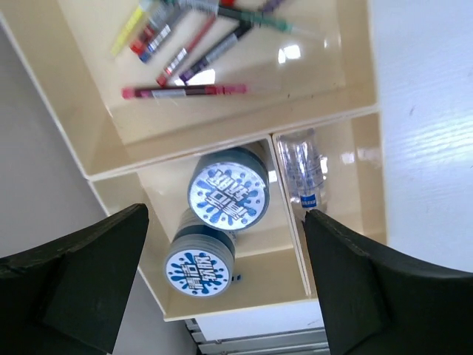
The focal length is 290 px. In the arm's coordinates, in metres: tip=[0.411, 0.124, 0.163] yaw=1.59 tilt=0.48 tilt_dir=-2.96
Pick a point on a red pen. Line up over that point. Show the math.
Red pen: pixel (181, 55)
Spot straight below the gripper: (237, 164)
Gap right in the image ≈ -0.053 m
Gap up in the image ≈ 0.074 m
Image right, in the arm's axes = (cos(yaw), sin(yaw)) = (cos(1.59), sin(1.59)) = (-0.019, 1.000)
Image up, in the arm's axes = (-sin(yaw), cos(yaw)) = (-1.000, -0.019)
Move = gap right × image right + gap up × image up = -0.053 × (-0.019, 1.000) + 0.074 × (-1.000, -0.019) = (-0.073, -0.054) m
Goal = tip + move = (0.411, 0.124) + (-0.073, -0.054) = (0.338, 0.070) m
Distance to move = √((-0.073)² + (-0.054)²) = 0.091 m
Lined up already (within 0.02 m)? 0.091 ≥ 0.02, so no
